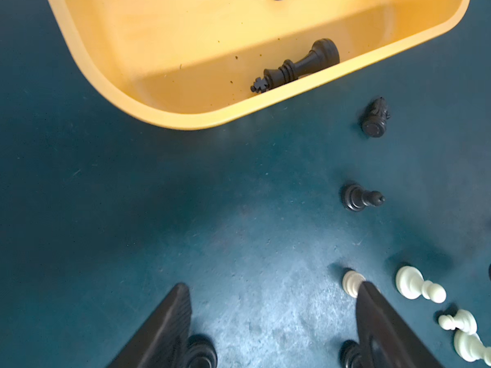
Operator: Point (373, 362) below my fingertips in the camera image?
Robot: Yes.
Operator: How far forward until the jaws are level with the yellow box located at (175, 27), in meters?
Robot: 0.137 meters along the approach axis.
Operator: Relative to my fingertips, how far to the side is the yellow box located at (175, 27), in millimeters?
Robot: 65 millimeters to the left.
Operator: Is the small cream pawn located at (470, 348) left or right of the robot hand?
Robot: Right!
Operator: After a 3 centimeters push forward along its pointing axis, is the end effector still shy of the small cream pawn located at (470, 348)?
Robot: Yes.
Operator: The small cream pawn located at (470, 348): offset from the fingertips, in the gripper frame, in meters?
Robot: Shift 0.148 meters to the right, 0.129 meters down and 0.058 meters forward.
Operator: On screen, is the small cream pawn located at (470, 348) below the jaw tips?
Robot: Yes.
